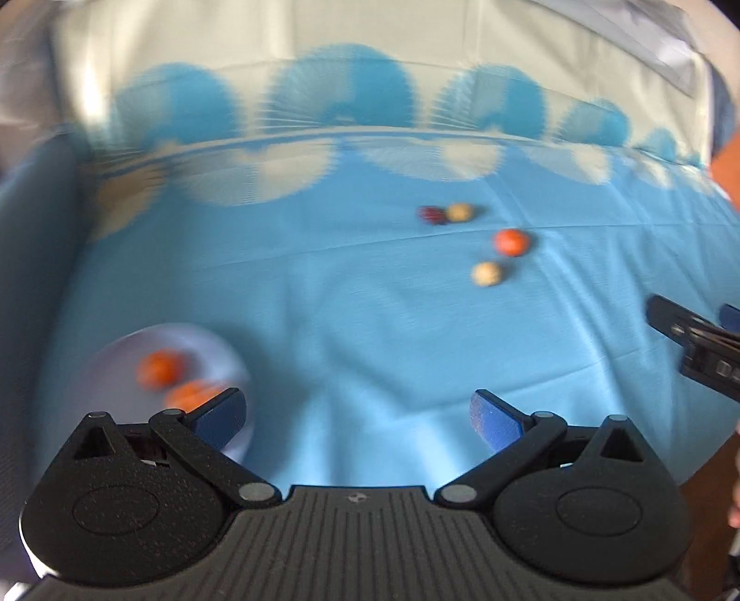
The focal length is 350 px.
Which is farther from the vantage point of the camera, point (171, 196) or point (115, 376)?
point (171, 196)

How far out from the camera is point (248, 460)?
0.260 metres

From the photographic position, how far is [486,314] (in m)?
0.350

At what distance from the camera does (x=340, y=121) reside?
0.516 meters

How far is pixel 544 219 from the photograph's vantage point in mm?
441

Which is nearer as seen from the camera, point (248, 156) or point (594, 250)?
point (594, 250)

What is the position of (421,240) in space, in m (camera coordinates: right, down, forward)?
(0.074, -0.083, 0.410)

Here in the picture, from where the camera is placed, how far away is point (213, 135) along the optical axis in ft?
1.561

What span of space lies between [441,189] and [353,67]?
251 millimetres

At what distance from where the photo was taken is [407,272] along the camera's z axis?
38.2cm

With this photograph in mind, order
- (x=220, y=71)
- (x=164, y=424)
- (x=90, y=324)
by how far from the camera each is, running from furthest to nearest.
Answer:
(x=220, y=71) > (x=90, y=324) > (x=164, y=424)

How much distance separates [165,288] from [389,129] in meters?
0.441

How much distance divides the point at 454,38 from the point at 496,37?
8.7cm

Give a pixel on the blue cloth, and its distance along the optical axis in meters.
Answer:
(370, 333), 0.336 meters

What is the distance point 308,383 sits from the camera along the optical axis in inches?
11.95

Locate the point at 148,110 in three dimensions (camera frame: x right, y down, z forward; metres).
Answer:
(-0.341, -0.318, 0.405)

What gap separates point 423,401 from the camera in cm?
29.4

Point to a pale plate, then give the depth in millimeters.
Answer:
(120,352), 291 millimeters

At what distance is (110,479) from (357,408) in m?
0.248
